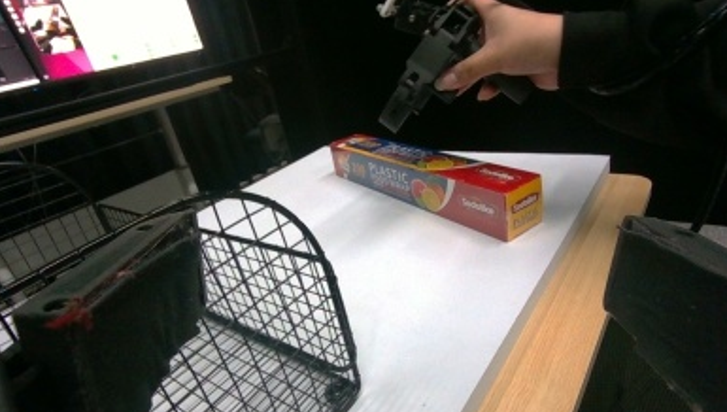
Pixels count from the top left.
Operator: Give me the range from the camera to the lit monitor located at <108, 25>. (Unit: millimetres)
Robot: The depth is 1503 millimetres.
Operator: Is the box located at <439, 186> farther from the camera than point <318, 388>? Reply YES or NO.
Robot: YES
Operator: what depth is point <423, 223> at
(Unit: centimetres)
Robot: Roughly 45.6 centimetres from the viewpoint.
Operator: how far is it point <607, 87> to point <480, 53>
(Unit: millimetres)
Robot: The distance is about 110 millimetres.
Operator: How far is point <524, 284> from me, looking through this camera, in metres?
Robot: The depth is 0.329 metres.
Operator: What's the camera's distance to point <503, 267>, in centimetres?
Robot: 35.5 centimetres or so.
